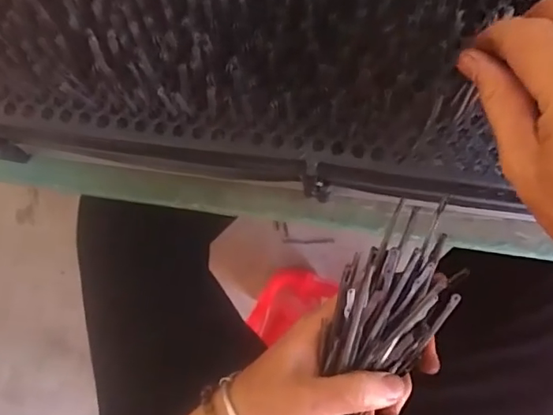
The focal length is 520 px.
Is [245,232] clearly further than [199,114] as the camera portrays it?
Yes

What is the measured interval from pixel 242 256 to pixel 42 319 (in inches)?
16.32

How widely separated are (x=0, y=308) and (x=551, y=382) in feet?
3.210

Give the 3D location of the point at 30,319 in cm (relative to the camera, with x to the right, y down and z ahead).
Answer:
(-48.5, 22.3, 100.7)

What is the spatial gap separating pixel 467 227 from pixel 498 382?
13.3 cm

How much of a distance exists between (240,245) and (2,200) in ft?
1.565

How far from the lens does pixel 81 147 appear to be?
0.381m

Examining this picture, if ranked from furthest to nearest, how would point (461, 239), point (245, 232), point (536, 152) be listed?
point (245, 232), point (461, 239), point (536, 152)

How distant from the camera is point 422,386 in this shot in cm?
40.4

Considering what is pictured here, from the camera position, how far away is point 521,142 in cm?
21.0

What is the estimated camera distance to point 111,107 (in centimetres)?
31.9

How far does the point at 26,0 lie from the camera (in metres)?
0.299

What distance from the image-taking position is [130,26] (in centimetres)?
29.5

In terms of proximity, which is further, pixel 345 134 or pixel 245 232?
pixel 245 232

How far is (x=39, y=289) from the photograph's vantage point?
3.334ft

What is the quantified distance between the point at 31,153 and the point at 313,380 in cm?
27.2

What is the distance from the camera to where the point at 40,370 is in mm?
1005

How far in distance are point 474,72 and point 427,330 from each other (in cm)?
13.7

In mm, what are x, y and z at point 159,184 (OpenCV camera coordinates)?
(-89, -17, 399)

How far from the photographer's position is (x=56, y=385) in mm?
1010

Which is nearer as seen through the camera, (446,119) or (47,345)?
(446,119)

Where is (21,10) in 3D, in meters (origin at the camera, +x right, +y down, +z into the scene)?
(-0.141, -0.107, 0.299)

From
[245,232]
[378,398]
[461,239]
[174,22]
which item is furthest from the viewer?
[245,232]
